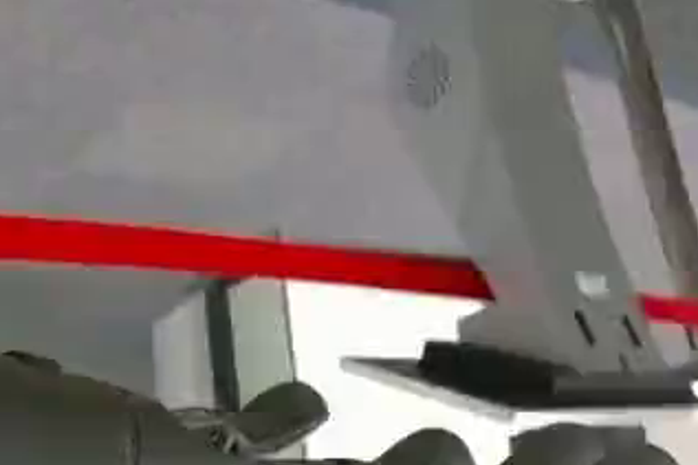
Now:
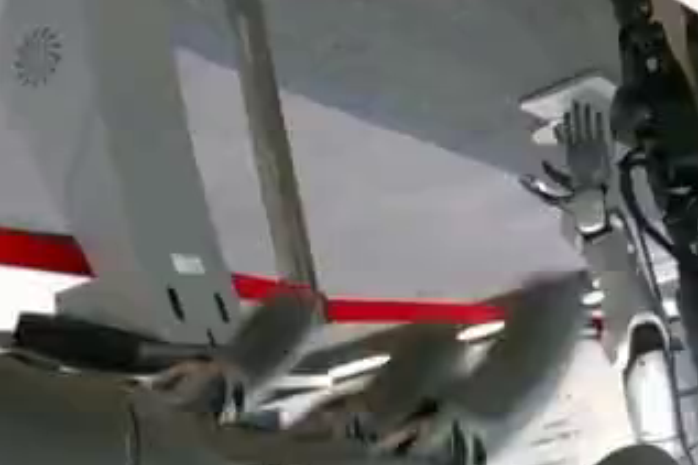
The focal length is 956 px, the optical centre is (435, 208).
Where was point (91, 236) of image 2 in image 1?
[488, 259]
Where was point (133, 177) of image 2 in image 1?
[530, 194]
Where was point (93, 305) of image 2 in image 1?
[499, 331]
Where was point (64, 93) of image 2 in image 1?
[454, 112]
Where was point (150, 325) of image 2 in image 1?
[560, 351]
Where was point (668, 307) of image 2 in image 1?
out of view
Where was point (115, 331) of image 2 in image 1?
[525, 359]
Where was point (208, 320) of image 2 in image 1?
[619, 345]
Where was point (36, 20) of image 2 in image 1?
[421, 41]
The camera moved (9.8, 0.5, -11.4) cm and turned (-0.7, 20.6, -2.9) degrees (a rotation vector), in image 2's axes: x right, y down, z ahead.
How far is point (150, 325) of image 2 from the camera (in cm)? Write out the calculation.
Same point in image 1: (560, 351)
Lens distortion: small
Without the rotation = (560, 351) rotated by (0.7, -20.6, 2.9) degrees = (205, 339)
Disparity in x = 205 − 150 = 55 px
Pixels from centre = 205 − 435 = -230 px
Depth = (focal length × move right − pixels from centre × move ahead) ÷ disparity = (956 × 9.8 − (-230) × (-11.4)) ÷ 55 = (9368.8 − 2622) ÷ 55 = 6746.8 ÷ 55 = 122.7 cm
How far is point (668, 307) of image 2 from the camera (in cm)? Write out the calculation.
Same point in image 1: out of view, so can't triangulate
Depth by eye ≈ 187.9 cm
